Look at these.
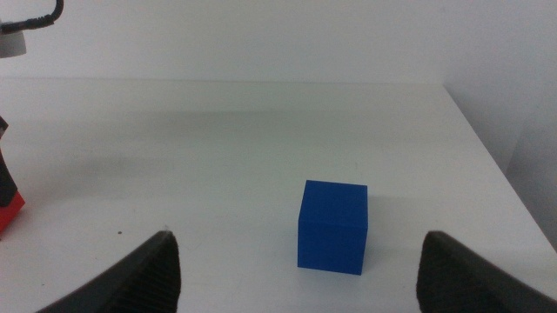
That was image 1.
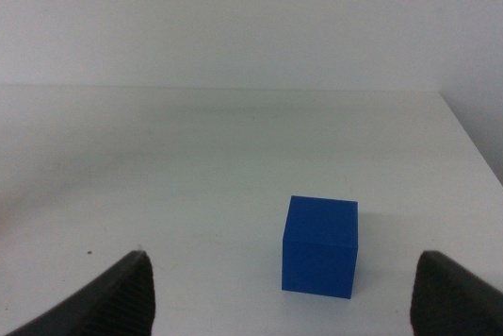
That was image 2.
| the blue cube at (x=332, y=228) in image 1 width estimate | 4.9 centimeters |
